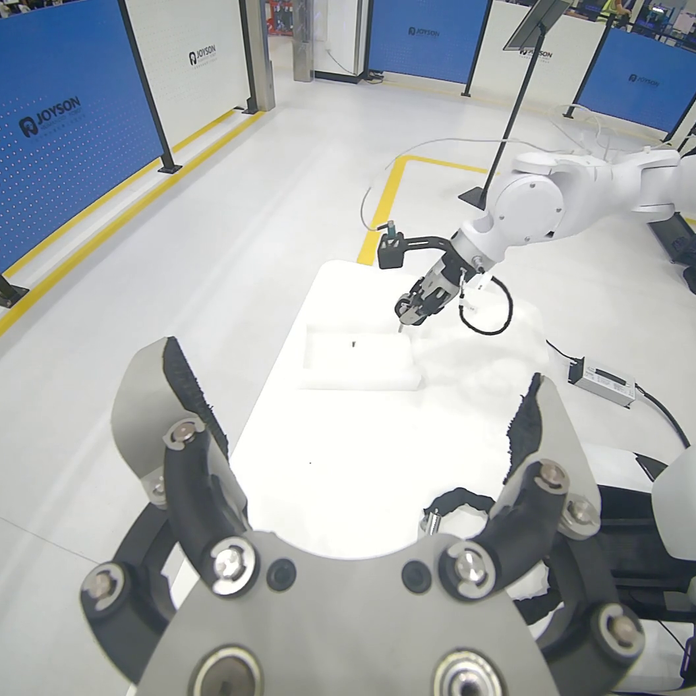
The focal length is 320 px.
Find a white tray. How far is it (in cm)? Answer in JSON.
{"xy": [356, 359], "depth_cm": 67.4}
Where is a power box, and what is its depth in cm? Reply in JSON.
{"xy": [603, 382], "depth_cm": 139.1}
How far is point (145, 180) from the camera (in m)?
2.34
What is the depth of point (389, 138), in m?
3.04
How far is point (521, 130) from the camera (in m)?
3.49
